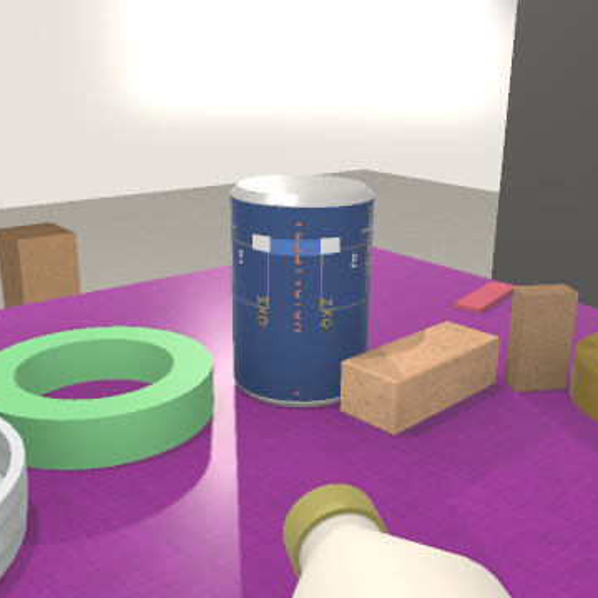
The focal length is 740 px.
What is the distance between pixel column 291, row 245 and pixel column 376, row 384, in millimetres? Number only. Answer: 78
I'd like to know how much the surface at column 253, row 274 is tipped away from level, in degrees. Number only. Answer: 90
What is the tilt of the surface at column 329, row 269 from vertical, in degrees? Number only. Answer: 0
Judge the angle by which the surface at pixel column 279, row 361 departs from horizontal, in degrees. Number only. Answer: 90
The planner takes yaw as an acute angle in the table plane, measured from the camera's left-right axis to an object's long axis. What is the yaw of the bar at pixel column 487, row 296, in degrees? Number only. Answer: 54
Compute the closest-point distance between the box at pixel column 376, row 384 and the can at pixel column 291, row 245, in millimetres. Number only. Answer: 4
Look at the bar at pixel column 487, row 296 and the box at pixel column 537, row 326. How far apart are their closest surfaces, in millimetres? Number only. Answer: 115
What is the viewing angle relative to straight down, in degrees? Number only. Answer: 72
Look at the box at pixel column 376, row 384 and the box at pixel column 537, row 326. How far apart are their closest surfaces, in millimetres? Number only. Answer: 6
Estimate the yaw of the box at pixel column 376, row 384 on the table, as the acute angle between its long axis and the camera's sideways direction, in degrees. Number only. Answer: 44
